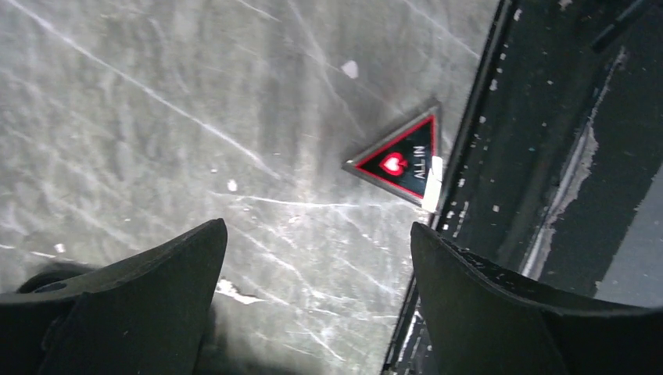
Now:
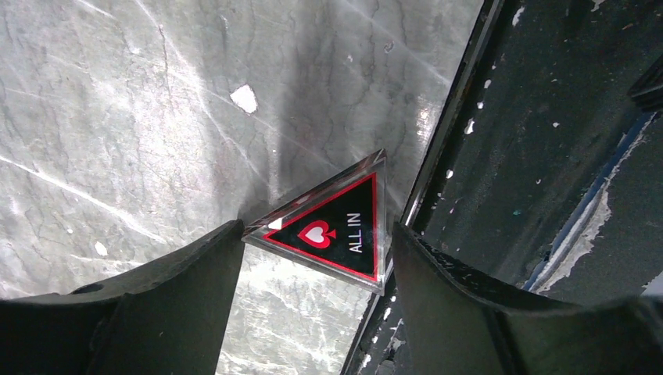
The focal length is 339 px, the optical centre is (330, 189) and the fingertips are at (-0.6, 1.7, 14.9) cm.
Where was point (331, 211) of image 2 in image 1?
[403, 145]
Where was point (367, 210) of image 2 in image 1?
[427, 144]
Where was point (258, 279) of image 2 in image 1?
[344, 210]
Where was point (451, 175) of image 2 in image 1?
[484, 120]
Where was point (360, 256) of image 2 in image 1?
[423, 181]
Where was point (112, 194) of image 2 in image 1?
[250, 140]
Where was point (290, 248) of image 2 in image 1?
[373, 175]
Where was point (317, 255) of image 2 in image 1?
[391, 181]
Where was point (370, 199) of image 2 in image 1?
[430, 136]
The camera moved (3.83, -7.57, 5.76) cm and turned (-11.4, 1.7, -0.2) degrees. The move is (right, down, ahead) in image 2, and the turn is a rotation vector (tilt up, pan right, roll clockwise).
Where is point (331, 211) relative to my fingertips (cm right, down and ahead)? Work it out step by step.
Same point in image 1: (403, 145)
Lens distortion: small
With the camera's turn undone = (403, 145) rotated by (11.4, -1.7, 0.2) degrees = (396, 74)
Parallax in y = 74 - 211 = -137 px
Pixels from centre = 74 - 189 = -115 px
Depth = (focal length × move down - pixels from centre × move ahead) / parallax = (339 × (-7.57) - (-115) × 5.76) / (-137) = (-2566.23 - (-662.4)) / (-137) = -1903.83 / (-137) = 13.9 cm
Right of the camera = (x - centre x) × depth / focal length = (331 - 330) × 13.9 / 339 = 0.0 cm
Down from the camera = (y - centre y) × depth / focal length = (211 - 189) × 13.9 / 339 = 0.9 cm
Offset = (right, down, depth) - fingertips = (0.0, 0.9, 13.9) - (-0.6, 1.7, 14.9) = (0.6, -0.8, -1.0) cm
Is that point where the fingertips would close? maybe
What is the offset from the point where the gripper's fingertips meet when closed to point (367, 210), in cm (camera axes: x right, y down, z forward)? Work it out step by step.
Same point in image 1: (427, 144)
Lens distortion: small
With the camera's turn undone = (427, 144) rotated by (11.4, -1.7, 0.2) degrees = (421, 74)
Parallax in y = 74 - 210 = -136 px
Pixels from centre = 74 - 189 = -115 px
Depth = (focal length × move down - pixels from centre × move ahead) / parallax = (339 × (-7.57) - (-115) × 5.76) / (-136) = (-2566.23 - (-662.4)) / (-136) = -1903.83 / (-136) = 14.0 cm
Right of the camera = (x - centre x) × depth / focal length = (367 - 330) × 14.0 / 339 = 1.5 cm
Down from the camera = (y - centre y) × depth / focal length = (210 - 189) × 14.0 / 339 = 0.9 cm
Offset = (right, down, depth) - fingertips = (1.5, 0.9, 14.0) - (-0.6, 1.7, 14.9) = (2.1, -0.8, -0.9) cm
Is that point where the fingertips would close? maybe
